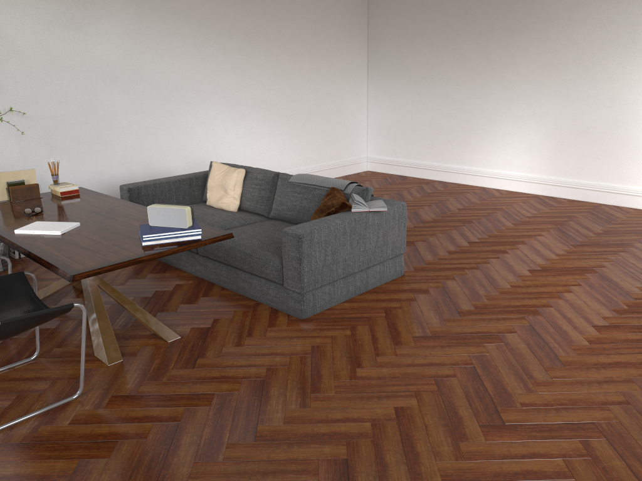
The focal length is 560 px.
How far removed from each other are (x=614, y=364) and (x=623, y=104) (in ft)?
14.9

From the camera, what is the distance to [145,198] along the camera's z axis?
557cm

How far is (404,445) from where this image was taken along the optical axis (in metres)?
2.65

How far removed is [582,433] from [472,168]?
6027 mm

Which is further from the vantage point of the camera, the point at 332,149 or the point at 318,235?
the point at 332,149

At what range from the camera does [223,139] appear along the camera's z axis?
7.42 m

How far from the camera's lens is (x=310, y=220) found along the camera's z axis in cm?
466

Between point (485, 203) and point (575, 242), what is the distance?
1742 mm

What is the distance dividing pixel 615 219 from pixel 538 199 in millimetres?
1165

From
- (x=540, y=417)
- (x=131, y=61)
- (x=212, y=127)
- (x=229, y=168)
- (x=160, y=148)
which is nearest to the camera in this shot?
(x=540, y=417)

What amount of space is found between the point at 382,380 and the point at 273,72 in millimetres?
5711

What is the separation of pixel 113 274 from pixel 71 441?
2.44m

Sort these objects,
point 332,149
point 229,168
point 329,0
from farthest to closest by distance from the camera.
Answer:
point 332,149 → point 329,0 → point 229,168

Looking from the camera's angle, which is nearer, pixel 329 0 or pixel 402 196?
pixel 402 196

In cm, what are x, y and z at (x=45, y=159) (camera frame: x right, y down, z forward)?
(-291, -98, 586)

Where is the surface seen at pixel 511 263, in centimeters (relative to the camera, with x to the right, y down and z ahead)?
(172, 10, 501)

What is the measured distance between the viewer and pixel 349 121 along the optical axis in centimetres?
911

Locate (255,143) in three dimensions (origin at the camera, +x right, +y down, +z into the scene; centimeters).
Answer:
(-92, -154, 781)

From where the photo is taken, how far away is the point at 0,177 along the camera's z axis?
4378 mm

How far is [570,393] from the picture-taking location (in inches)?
119

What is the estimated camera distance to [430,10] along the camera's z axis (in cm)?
812

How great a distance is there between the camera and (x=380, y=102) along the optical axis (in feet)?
30.0

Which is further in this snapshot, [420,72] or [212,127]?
[420,72]
